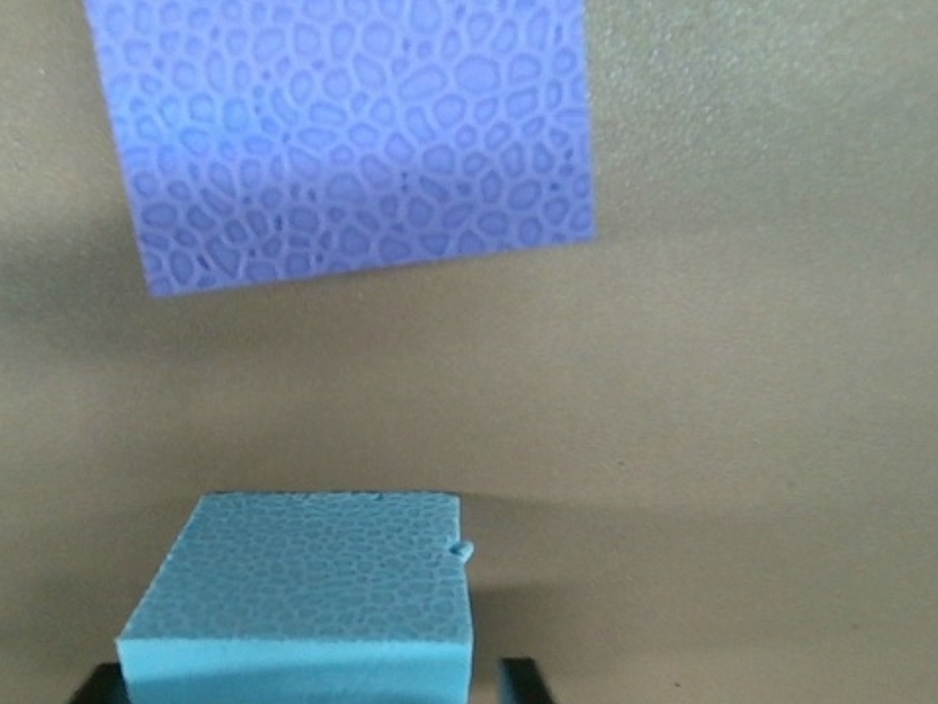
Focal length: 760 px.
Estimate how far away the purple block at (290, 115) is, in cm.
12.9
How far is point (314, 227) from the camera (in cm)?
13.0
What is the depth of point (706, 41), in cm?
13.2
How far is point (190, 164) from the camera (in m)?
0.121
